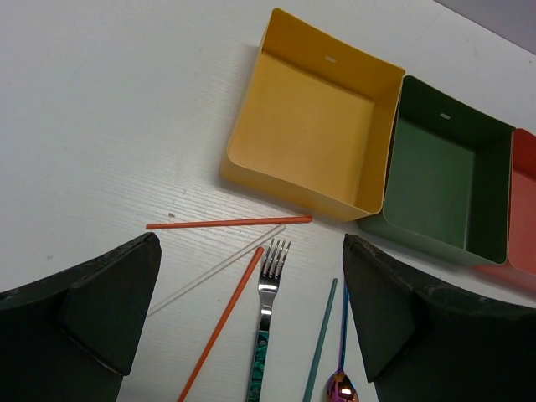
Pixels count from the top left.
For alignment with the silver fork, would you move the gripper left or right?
Right.
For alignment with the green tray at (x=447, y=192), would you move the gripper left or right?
Right.
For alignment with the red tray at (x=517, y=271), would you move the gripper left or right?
Right.
